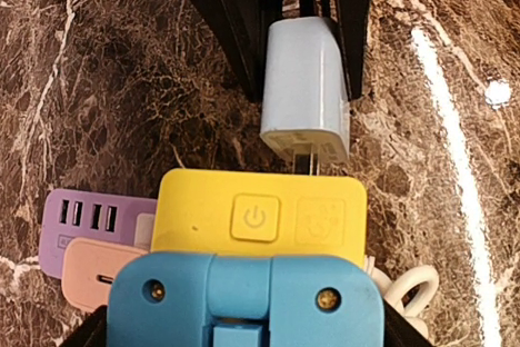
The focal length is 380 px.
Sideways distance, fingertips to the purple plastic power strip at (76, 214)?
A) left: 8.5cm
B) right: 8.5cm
A
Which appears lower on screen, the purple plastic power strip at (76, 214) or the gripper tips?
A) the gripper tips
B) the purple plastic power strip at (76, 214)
A
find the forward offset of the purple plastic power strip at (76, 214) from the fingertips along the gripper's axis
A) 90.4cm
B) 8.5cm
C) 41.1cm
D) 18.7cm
B
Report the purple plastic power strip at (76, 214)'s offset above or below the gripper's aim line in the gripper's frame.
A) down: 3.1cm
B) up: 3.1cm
A
